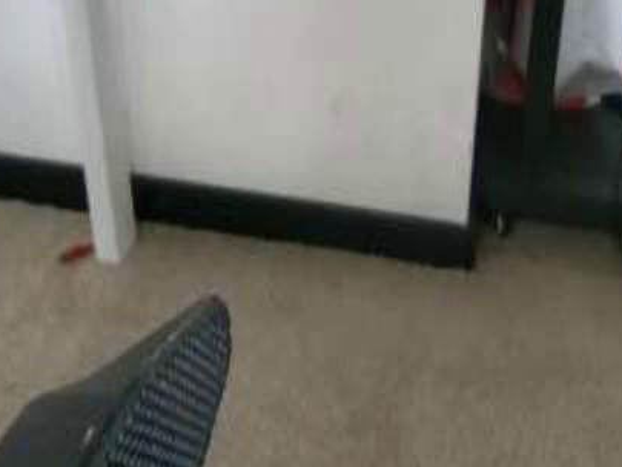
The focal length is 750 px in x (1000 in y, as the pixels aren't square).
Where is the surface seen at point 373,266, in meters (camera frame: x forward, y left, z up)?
(0.937, -0.083, -0.032)

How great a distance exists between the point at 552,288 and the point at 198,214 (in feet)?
1.477

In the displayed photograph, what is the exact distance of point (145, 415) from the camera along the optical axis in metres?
0.091

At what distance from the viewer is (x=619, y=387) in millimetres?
763

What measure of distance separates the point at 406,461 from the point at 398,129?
322 millimetres

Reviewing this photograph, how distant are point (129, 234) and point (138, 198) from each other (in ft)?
0.168

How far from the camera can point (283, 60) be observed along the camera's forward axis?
898 mm

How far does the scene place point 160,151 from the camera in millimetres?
978

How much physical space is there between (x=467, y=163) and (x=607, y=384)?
0.846ft

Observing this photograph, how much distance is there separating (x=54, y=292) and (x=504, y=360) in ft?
1.647

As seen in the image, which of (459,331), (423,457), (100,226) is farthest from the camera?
(100,226)

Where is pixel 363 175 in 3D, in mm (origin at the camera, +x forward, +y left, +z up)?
(926, -68, 52)

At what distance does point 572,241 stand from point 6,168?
0.734 metres

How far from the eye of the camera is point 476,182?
91.5 centimetres

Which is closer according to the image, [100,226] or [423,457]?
[423,457]

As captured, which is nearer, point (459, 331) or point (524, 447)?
point (524, 447)

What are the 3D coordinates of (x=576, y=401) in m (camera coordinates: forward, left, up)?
(0.748, -0.279, -0.134)

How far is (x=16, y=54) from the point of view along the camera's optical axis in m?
0.980

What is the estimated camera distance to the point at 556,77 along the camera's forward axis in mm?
1030

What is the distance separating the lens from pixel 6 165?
1031 millimetres

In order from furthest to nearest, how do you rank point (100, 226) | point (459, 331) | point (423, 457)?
1. point (100, 226)
2. point (459, 331)
3. point (423, 457)

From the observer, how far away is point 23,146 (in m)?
1.024

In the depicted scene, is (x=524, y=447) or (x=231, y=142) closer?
(x=524, y=447)
